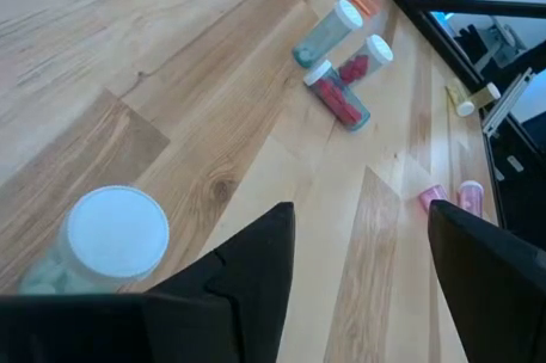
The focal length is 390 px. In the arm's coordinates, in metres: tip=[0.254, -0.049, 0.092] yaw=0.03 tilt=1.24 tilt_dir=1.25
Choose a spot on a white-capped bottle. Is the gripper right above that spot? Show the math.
White-capped bottle: pixel (116, 237)
Where the gripper would land: (177, 313)
Offset right in the image ≈ -0.049 m
Offset up in the image ≈ -0.008 m, ignoring height (the point only appears above the landing spot because of the viewpoint)
Image right, in the arm's axes = (cos(yaw), sin(yaw)) = (cos(0.03), sin(0.03)) = (1.000, 0.030)
Image up, in the arm's axes = (-sin(yaw), cos(yaw)) = (-0.030, 1.000)
Move = offset right · image right + offset up · image up = -0.049 · (1.000, 0.030) + (-0.008) · (-0.030, 1.000) = (-0.049, -0.009) m
New position = tip + move = (0.254, -0.049) + (-0.049, -0.009) = (0.205, -0.058) m
Distance to move = √((-0.049)² + (-0.009)²) = 0.050 m
Lined up (within 0.02 m)? 0.050 ≥ 0.02, so no
